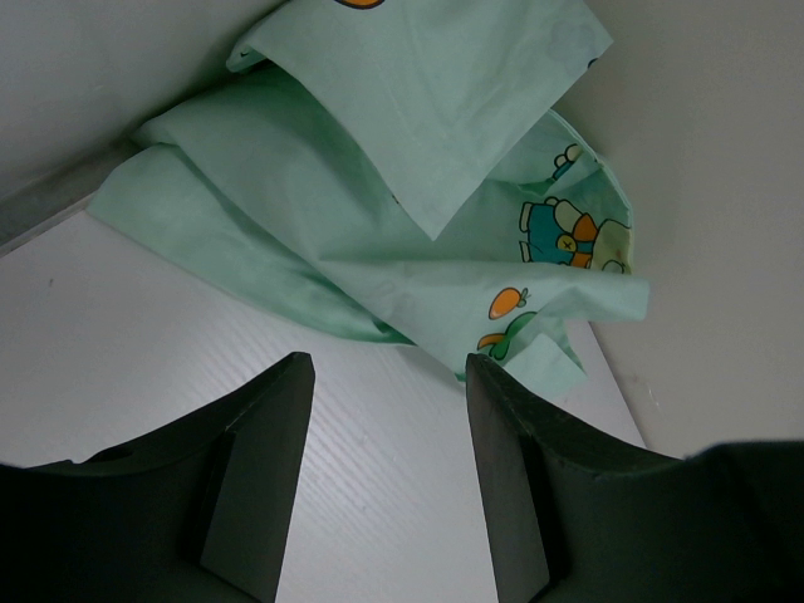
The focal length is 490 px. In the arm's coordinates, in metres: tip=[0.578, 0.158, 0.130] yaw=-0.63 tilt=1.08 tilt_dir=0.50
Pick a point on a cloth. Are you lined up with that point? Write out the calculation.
Cloth: pixel (486, 288)
Where the gripper would land if it went straight down: (251, 350)
Offset right in the image ≈ 0.093 m
Offset up in the image ≈ 0.029 m
Image right, in the arm's axes = (cos(yaw), sin(yaw)) = (cos(-0.63), sin(-0.63)) = (0.808, -0.589)
Image up, in the arm's axes = (-sin(yaw), cos(yaw)) = (0.589, 0.808)
Move = offset right × image right + offset up × image up = 0.093 × (0.808, -0.589) + 0.029 × (0.589, 0.808) = (0.092, -0.031) m
Target = tip + move = (0.578, 0.158) + (0.092, -0.031) = (0.670, 0.127) m
Distance to move = √(0.092² + (-0.031)²) = 0.097 m
Lined up (within 0.02 m)? 0.097 ≥ 0.02, so no
